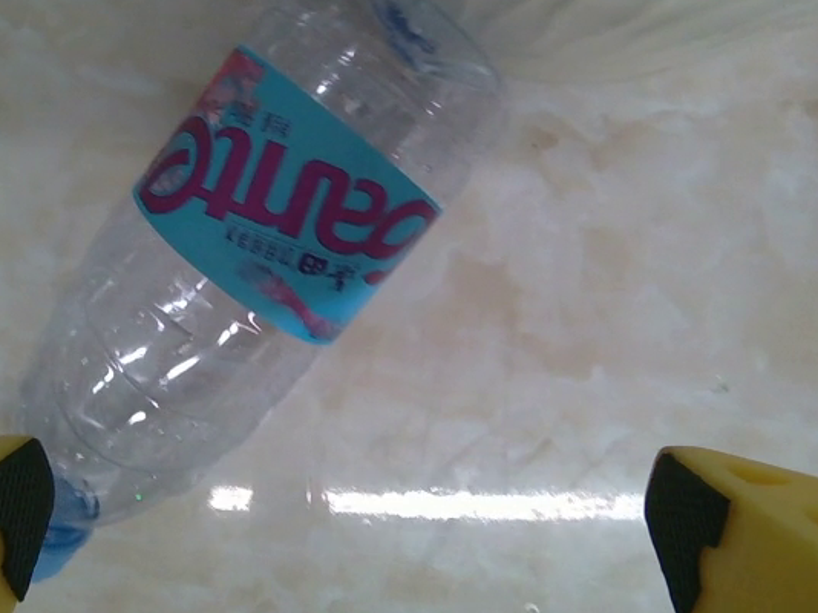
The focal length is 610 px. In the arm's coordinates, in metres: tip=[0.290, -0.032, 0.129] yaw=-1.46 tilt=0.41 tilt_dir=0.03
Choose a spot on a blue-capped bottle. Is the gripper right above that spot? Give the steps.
Blue-capped bottle: at (342, 124)
Going straight down, the gripper lands at: (337, 333)
Error right in the image ≈ 0.000 m
Error up in the image ≈ 0.060 m
Image right, in the arm's axes = (cos(yaw), sin(yaw)) = (cos(-1.46), sin(-1.46)) = (0.111, -0.994)
Image up, in the arm's axes = (-sin(yaw), cos(yaw)) = (0.994, 0.111)
Move = error right × image right + error up × image up = 0.000 × (0.111, -0.994) + 0.060 × (0.994, 0.111) = (0.060, 0.007) m
Target = tip + move = (0.290, -0.032) + (0.060, 0.007) = (0.350, -0.025) m
Length of the move = √(0.060² + 0.007²) = 0.060 m
Lined up (within 0.02 m)? 0.060 ≥ 0.02, so no
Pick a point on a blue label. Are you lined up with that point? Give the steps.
Blue label: at (267, 192)
Going straight down, the gripper lands at: (337, 333)
Error right in the image ≈ -0.017 m
Error up in the image ≈ 0.045 m
Image right, in the arm's axes = (cos(yaw), sin(yaw)) = (cos(-1.46), sin(-1.46)) = (0.111, -0.994)
Image up, in the arm's axes = (-sin(yaw), cos(yaw)) = (0.994, 0.111)
Move = error right × image right + error up × image up = -0.017 × (0.111, -0.994) + 0.045 × (0.994, 0.111) = (0.043, 0.022) m
Target = tip + move = (0.290, -0.032) + (0.043, 0.022) = (0.333, -0.010) m
Length of the move = √(0.043² + 0.022²) = 0.048 m
Lined up (within 0.02 m)? 0.048 ≥ 0.02, so no
